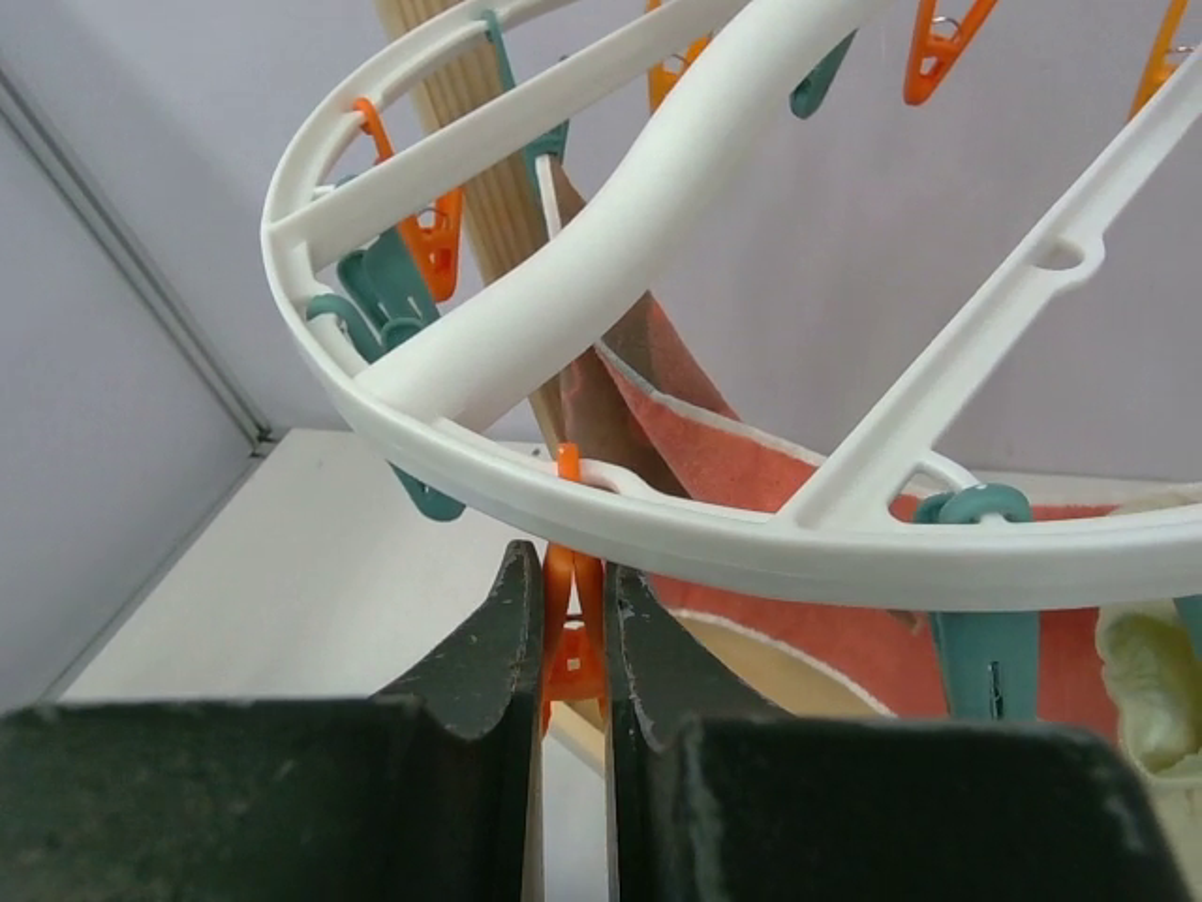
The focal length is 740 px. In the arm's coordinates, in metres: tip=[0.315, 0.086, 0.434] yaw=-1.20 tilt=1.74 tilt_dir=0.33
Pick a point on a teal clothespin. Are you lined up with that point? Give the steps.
Teal clothespin: pixel (986, 653)
Where the gripper would land if lowered vertically: below the image
Gap right in the image ~ 0.066 m
Gap up in the image ~ -0.033 m (as if seen from straight overhead; perspective puts the point's pixel above the landing spot)
Image right, in the arm's axes = (cos(yaw), sin(yaw)) = (cos(-1.20), sin(-1.20)) = (0.362, -0.932)
Image up, in the arm's axes = (-sin(yaw), cos(yaw)) = (0.932, 0.362)
Move = gap right * image right + gap up * image up = 0.066 * (0.362, -0.932) + (-0.033) * (0.932, 0.362) = (-0.007, -0.073) m
Goal = tip + move = (0.315, 0.086) + (-0.007, -0.073) = (0.308, 0.013) m
Distance to move = sqrt((-0.007)**2 + (-0.073)**2) = 0.073 m
Lined up (within 0.02 m)? 0.073 >= 0.02, so no
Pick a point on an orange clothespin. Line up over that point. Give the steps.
Orange clothespin: pixel (432, 243)
Where the gripper would land if lowered vertically: below the image
Gap right in the image ~ -0.047 m
Gap up in the image ~ 0.125 m
Image right, in the arm's axes = (cos(yaw), sin(yaw)) = (cos(-1.20), sin(-1.20)) = (0.362, -0.932)
Image up, in the arm's axes = (-sin(yaw), cos(yaw)) = (0.932, 0.362)
Move = gap right * image right + gap up * image up = -0.047 * (0.362, -0.932) + 0.125 * (0.932, 0.362) = (0.099, 0.089) m
Goal = tip + move = (0.315, 0.086) + (0.099, 0.089) = (0.414, 0.175) m
Distance to move = sqrt(0.099**2 + 0.089**2) = 0.133 m
Already lined up (within 0.02 m)? 0.133 >= 0.02, so no
